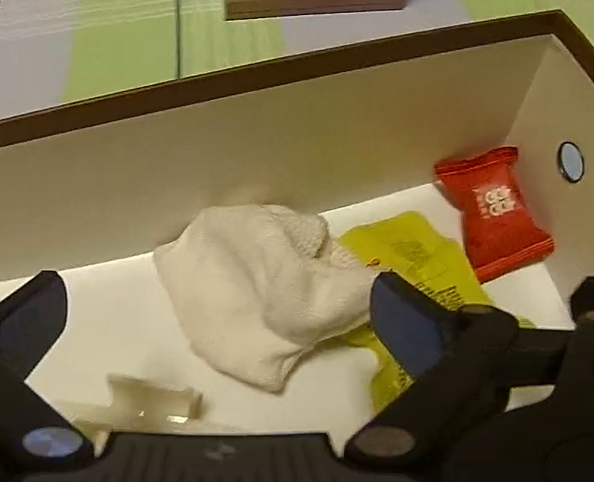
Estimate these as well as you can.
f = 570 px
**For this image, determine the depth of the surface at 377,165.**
The surface at 377,165 sits about 264 mm away.

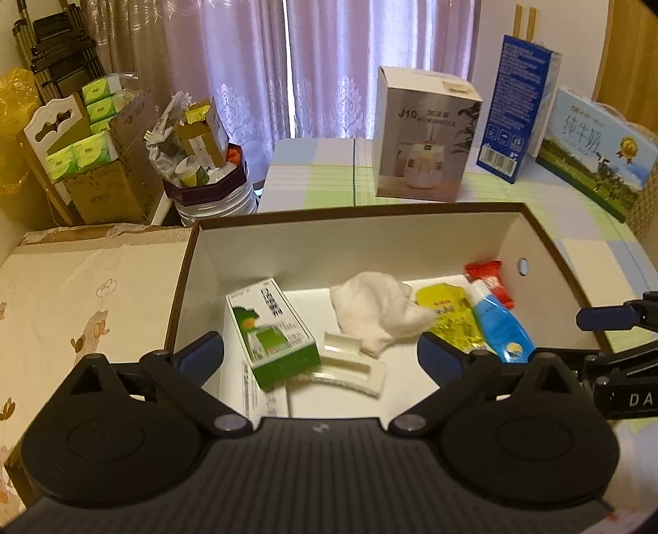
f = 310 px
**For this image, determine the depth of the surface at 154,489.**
The surface at 154,489 sits about 36 mm away.

